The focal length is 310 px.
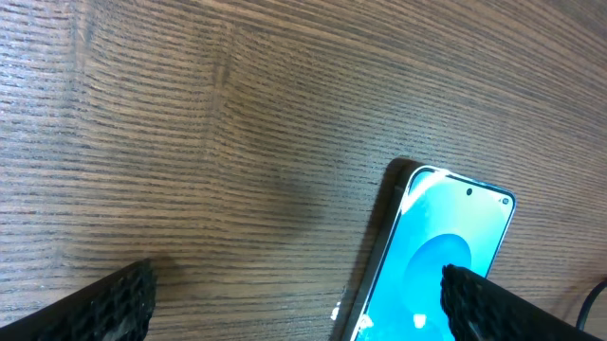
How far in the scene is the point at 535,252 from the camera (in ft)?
0.600

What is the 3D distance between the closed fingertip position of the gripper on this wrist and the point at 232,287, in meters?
0.031

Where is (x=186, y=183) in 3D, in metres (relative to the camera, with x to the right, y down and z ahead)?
(-0.038, 0.004, 0.098)

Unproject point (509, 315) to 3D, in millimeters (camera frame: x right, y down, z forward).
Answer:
(46, 32, 68)

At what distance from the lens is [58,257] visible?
0.291ft

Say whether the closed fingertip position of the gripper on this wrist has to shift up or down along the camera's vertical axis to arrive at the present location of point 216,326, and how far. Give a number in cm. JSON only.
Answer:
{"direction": "down", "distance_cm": 2.3}

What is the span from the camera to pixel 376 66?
11.5 cm

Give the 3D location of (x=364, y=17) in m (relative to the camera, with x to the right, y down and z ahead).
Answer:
(0.022, -0.055, 0.109)

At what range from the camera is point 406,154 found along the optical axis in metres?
0.129

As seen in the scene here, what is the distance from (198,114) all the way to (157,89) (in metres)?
0.013

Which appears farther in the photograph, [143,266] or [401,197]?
[401,197]

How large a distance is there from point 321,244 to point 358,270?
0.078ft

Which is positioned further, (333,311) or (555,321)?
(333,311)

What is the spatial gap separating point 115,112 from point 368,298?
117mm

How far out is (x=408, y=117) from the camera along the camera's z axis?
0.125 metres

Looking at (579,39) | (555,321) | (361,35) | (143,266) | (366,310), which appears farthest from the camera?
(579,39)

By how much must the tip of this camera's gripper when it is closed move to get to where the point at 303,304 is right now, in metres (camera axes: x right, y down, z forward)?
(0.001, 0.021, 0.030)

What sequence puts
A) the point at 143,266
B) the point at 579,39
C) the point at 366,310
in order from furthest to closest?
1. the point at 579,39
2. the point at 366,310
3. the point at 143,266

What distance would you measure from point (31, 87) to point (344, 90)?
92 millimetres

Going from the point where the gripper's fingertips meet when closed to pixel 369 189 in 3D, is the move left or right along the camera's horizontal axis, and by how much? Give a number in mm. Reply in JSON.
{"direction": "right", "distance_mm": 28}

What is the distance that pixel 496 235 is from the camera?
5.95 inches

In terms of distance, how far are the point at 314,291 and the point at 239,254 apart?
3.7cm

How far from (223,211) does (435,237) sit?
9.3 centimetres

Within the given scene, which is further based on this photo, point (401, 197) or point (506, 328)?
point (401, 197)

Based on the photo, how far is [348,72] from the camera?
0.365ft

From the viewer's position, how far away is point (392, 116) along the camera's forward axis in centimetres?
12.2

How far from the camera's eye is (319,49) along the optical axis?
0.345ft
